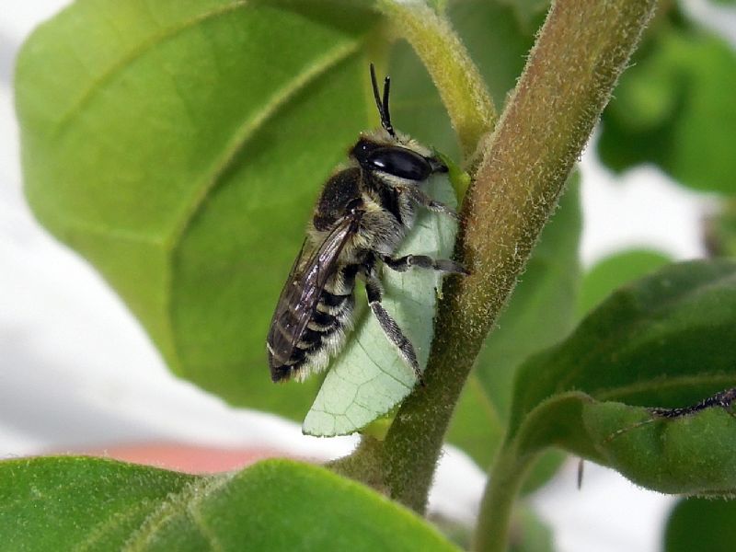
How far is the bee near (354, 249) from me, looking through this camera? Roughly is fine.
=> roughly 5 centimetres
